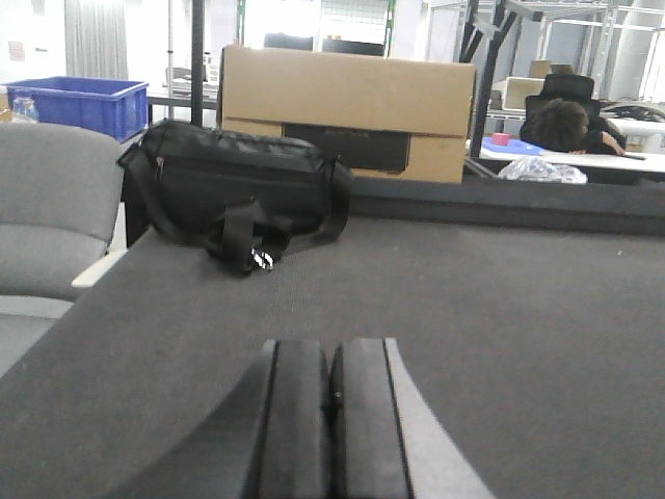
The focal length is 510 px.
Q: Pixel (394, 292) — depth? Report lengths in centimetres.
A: around 65.0 cm
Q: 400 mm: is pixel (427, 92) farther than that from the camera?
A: yep
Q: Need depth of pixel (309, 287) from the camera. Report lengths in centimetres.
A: around 64.7 cm
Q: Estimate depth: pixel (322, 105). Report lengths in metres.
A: around 0.922 m
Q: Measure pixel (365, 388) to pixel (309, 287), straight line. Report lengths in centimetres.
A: around 55.4 cm
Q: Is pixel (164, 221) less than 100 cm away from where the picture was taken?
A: yep
